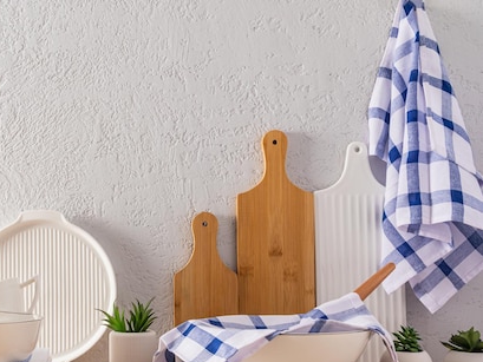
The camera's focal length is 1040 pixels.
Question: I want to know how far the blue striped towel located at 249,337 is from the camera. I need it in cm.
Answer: 142.8 centimeters

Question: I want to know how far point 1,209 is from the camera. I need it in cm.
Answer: 177.4 centimeters

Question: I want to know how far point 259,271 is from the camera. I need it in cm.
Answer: 174.7 centimeters

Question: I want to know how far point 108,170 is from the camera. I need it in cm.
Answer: 177.5 centimeters

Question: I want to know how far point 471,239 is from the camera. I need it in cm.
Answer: 171.0 centimeters

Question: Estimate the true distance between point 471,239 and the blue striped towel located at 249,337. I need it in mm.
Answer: 510 millimeters

